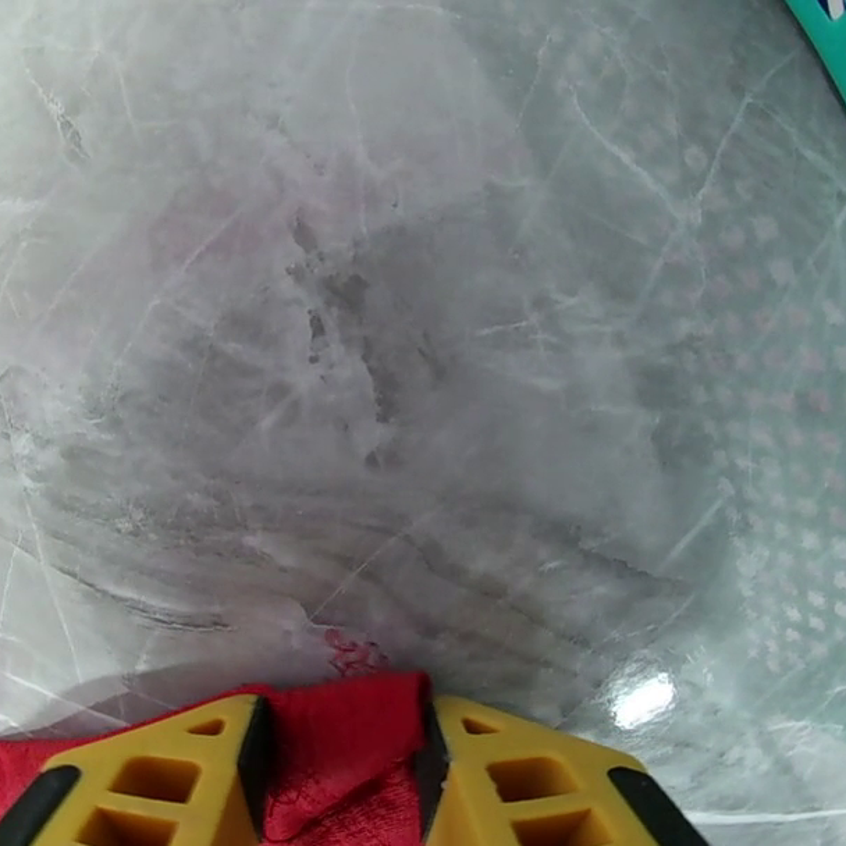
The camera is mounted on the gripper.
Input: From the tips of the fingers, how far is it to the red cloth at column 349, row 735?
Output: 3 mm
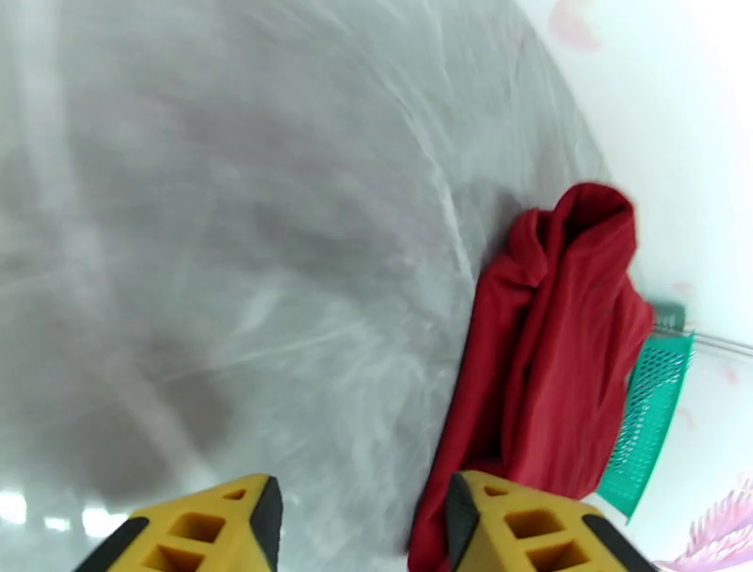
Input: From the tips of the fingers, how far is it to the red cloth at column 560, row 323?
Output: 112 mm
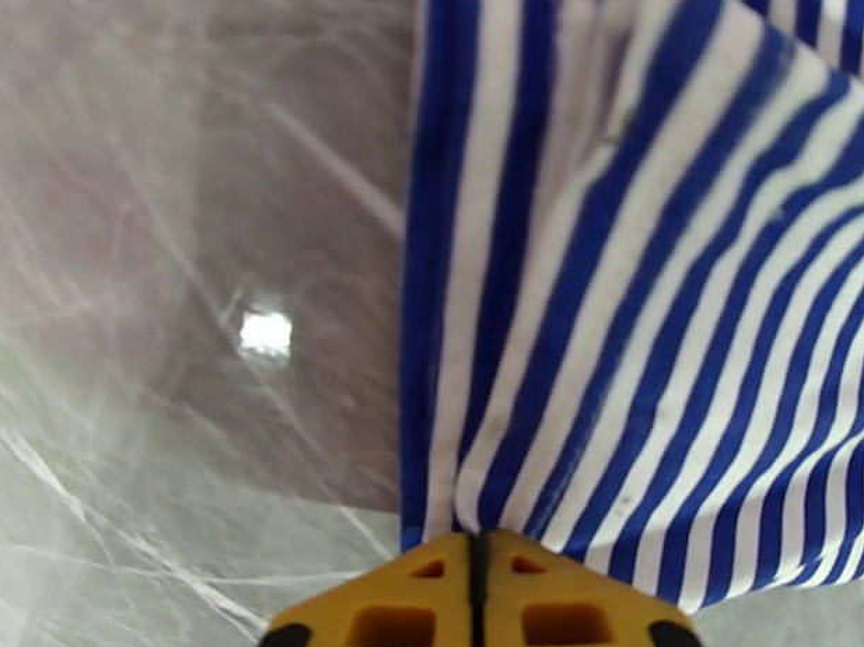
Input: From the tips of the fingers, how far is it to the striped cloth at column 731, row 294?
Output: 56 mm
